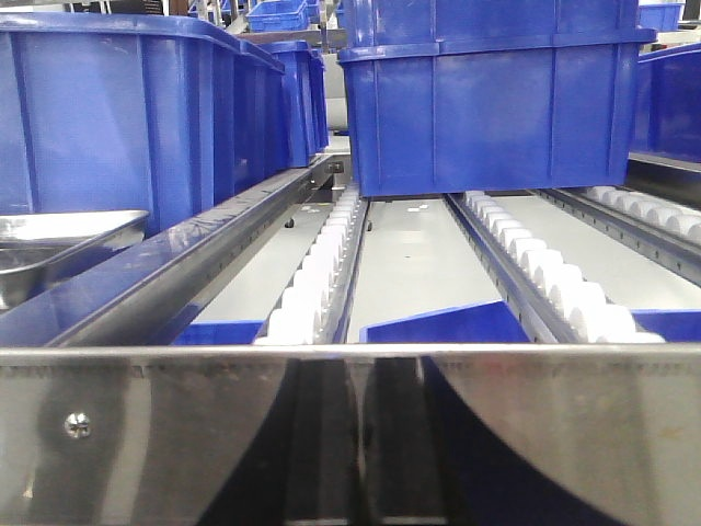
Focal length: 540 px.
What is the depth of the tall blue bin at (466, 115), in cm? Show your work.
Real size ≈ 33.4 cm
Edge pixels: (350, 122), (633, 106)
Size in pixels = √((633 - 350)² + (122 - 106)²) = 283 px
Distance = focal length · real size / size in pixels = 540 · 33.4 / 283 = 63.7 cm
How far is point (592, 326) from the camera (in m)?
0.265
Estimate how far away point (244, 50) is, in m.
0.549
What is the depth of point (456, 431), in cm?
8.5
